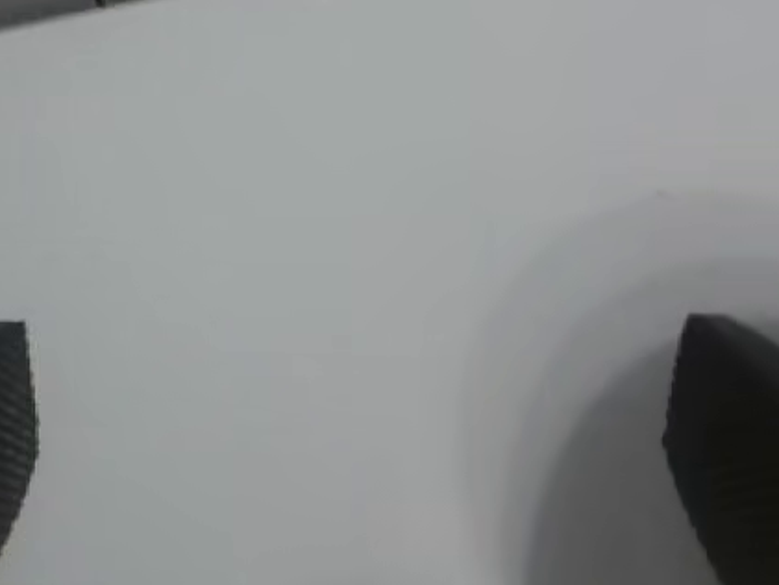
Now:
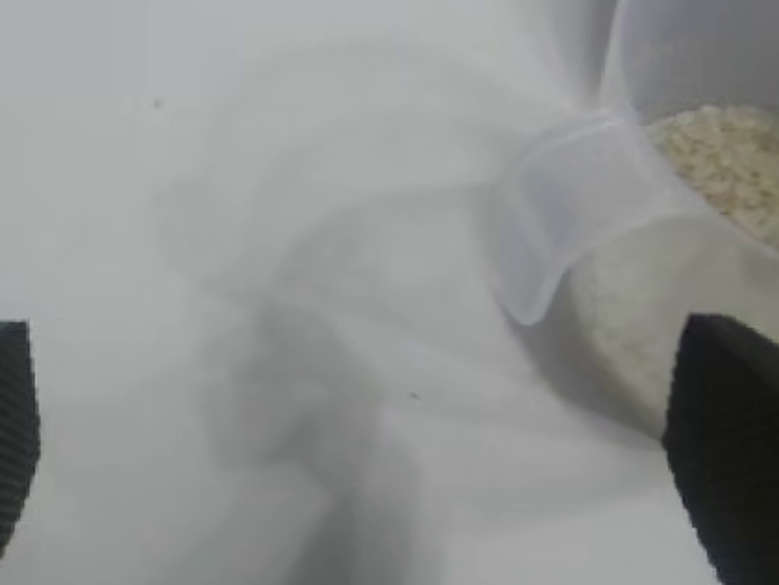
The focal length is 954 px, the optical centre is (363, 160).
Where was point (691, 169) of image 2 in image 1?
out of view
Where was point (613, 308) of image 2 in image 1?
out of view
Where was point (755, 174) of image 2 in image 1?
out of view
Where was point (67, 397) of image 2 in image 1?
out of view
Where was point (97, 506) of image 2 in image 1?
out of view
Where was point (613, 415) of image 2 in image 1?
out of view
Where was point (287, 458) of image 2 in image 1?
out of view
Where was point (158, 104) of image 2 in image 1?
out of view
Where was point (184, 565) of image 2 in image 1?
out of view
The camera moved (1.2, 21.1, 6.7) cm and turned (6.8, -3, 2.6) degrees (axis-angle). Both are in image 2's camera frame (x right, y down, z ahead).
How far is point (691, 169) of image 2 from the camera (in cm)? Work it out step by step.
Same point in image 1: out of view, so can't triangulate
Depth by eye ~ 19.3 cm
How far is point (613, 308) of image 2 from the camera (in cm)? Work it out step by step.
Same point in image 1: out of view, so can't triangulate
Depth by eye ~ 18.3 cm
